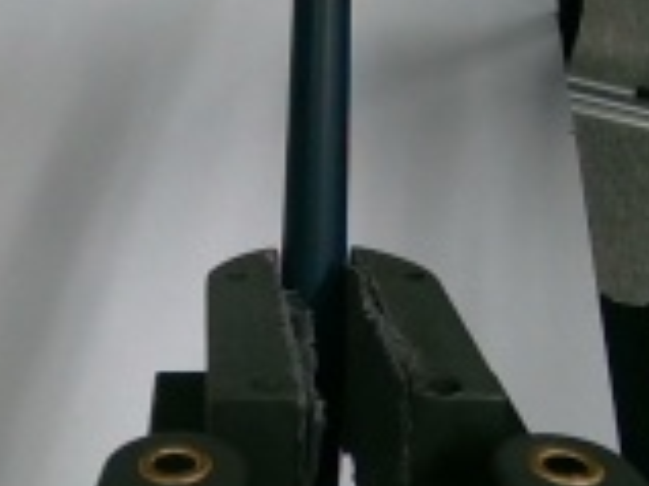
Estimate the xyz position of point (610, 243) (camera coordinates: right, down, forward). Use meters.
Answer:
(0.400, 0.001, 1.298)

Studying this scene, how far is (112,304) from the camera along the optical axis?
258 mm

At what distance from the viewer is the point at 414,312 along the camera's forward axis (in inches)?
3.58

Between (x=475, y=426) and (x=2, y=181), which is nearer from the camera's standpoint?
(x=475, y=426)

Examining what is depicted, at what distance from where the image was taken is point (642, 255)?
4.252 ft

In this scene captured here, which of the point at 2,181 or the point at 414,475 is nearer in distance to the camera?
the point at 414,475

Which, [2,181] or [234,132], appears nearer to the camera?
[2,181]

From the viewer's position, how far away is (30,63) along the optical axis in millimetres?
315

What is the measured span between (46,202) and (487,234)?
0.483 ft

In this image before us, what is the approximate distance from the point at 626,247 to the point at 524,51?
0.988 m

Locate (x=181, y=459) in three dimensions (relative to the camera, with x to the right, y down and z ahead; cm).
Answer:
(-1.1, 1.7, 6.9)

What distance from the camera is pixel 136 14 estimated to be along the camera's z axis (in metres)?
0.344

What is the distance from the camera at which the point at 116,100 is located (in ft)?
1.023

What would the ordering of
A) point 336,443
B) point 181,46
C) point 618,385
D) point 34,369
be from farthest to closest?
point 618,385, point 181,46, point 34,369, point 336,443

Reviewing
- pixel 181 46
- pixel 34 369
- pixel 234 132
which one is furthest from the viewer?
pixel 181 46

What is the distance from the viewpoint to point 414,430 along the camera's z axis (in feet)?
0.246

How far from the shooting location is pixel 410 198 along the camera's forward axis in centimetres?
31.2

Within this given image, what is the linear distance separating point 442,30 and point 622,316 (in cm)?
16.4

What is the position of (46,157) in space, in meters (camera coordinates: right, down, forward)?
(-0.093, -0.029, 0.288)

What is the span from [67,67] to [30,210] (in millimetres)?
70

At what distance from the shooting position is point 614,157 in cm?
141.7

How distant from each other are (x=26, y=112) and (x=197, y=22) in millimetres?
83
